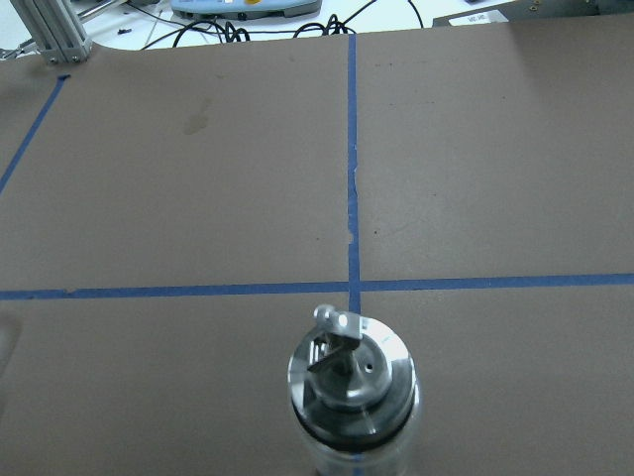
Q1. Say the depth of point (594, 385).
A1. About 0.330 meters.

Q2. So how far away from us is point (156, 33) in this picture?
A2. It's about 0.880 meters away.

Q3. Checking: how far is point (565, 416) from point (362, 141)?
A3. About 0.321 meters.

